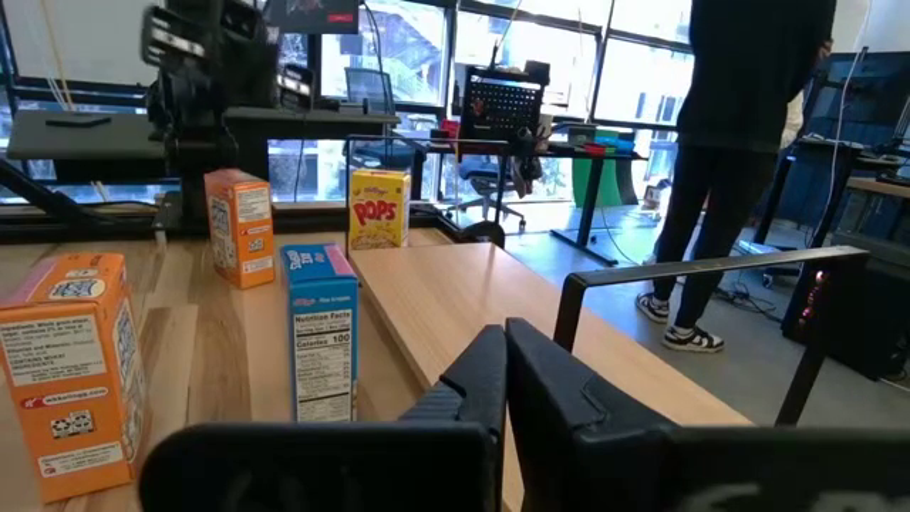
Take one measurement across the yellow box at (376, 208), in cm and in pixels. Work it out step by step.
True size ≈ 7.2 cm
Edges: (351, 208), (409, 210)
Size in the image = sqrt((409 - 351)^2 + (210 - 208)^2) = 58 px
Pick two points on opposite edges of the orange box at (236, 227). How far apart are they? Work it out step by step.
True size ≈ 7.2 cm
Edges: (211, 230), (271, 225)
Size in the image = sqrt((271 - 211)^2 + (230 - 225)^2) = 60 px
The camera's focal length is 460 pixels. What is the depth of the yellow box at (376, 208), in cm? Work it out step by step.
Distance from the camera = focal length * true size / size in the image = 460 * 7.2 / 58 = 57.1 cm
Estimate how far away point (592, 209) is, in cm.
348.2
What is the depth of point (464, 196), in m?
3.630
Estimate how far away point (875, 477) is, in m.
0.035
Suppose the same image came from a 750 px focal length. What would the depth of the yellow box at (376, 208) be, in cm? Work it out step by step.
Distance from the camera = focal length * true size / size in the image = 750 * 7.2 / 58 = 93.1 cm
